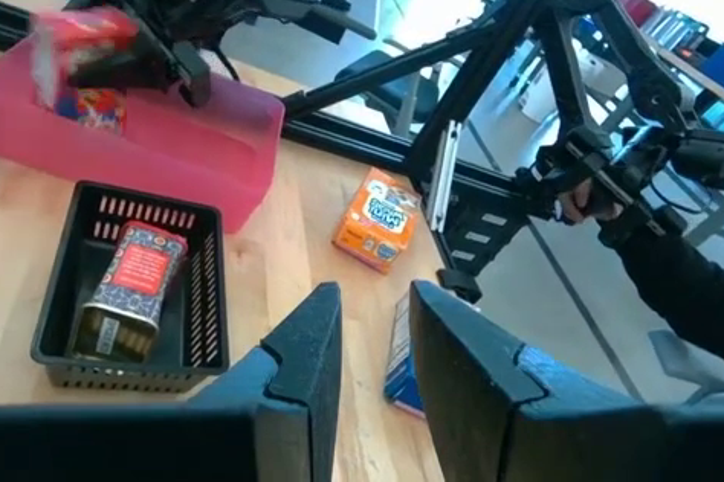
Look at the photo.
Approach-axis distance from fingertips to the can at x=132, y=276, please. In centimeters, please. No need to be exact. 18
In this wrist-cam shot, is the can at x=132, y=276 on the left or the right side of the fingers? left
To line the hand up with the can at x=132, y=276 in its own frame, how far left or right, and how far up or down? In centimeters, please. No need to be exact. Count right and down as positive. (-13, 9)
